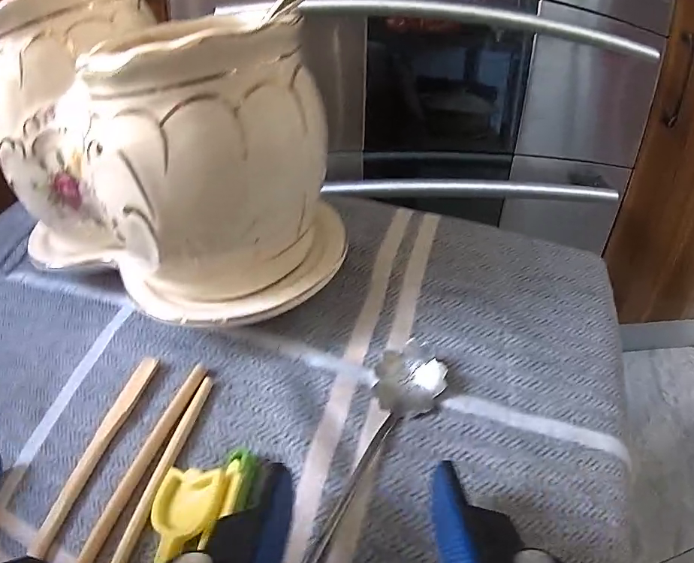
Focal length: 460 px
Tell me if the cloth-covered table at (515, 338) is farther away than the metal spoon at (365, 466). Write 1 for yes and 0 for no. 1
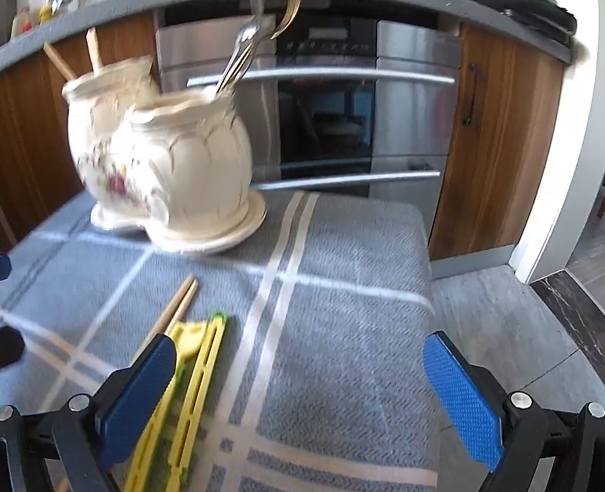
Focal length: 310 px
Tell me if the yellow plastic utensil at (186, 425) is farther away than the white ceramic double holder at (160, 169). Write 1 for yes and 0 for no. 0
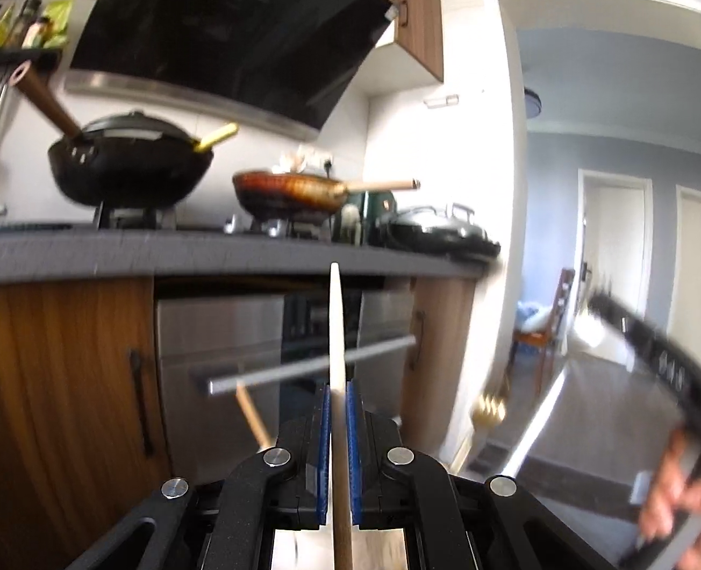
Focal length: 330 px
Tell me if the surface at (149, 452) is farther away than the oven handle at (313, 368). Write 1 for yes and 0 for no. 0
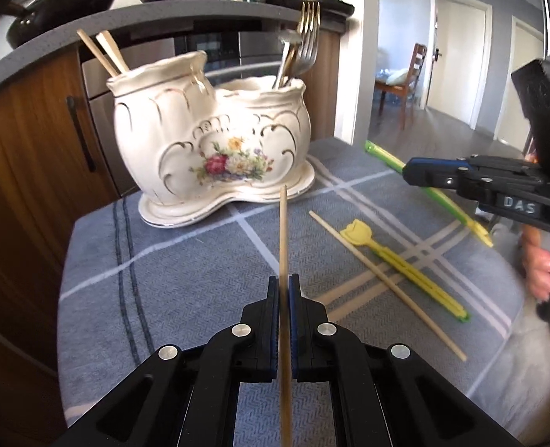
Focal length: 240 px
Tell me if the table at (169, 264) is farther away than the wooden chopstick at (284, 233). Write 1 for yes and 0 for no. 1
